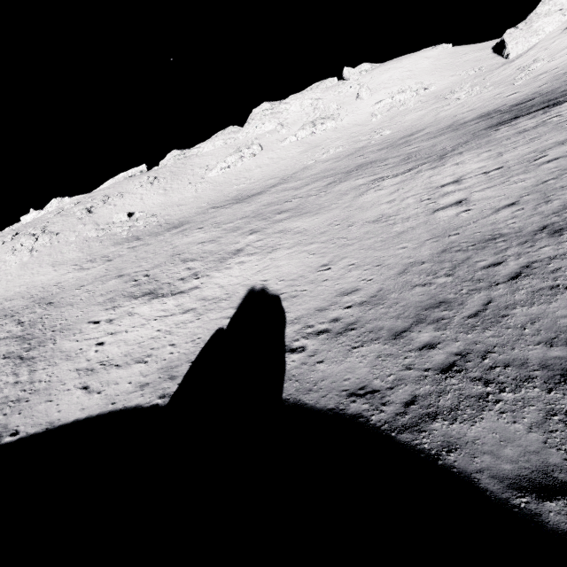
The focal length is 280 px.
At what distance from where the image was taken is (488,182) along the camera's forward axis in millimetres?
15086

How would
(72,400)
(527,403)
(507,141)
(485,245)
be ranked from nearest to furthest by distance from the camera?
(527,403)
(485,245)
(72,400)
(507,141)

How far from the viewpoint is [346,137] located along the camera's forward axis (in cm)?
4988

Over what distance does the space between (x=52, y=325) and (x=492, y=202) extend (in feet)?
98.0

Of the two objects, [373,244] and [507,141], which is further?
[507,141]

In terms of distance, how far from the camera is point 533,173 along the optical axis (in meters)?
13.6

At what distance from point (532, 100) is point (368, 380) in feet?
118

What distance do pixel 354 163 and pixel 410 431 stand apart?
3490 centimetres

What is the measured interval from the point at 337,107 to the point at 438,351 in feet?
208

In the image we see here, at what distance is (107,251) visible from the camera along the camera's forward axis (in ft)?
125

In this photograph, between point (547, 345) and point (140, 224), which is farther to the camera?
point (140, 224)

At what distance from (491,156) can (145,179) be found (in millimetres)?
57581

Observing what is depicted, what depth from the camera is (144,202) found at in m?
50.2

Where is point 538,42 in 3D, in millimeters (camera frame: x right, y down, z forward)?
(39026, -36854, 43438)

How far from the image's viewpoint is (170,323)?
1775cm

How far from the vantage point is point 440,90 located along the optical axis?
48406 mm

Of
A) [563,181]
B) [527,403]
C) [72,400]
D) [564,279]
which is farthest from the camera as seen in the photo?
[72,400]

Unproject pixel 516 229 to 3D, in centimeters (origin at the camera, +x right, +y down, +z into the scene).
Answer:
(896, -206, 1088)

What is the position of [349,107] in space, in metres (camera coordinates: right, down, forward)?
(13.41, -35.73, 57.59)

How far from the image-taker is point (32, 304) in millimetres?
28047

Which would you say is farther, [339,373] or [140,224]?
[140,224]

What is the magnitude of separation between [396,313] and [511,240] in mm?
5077

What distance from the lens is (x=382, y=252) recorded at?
580 inches
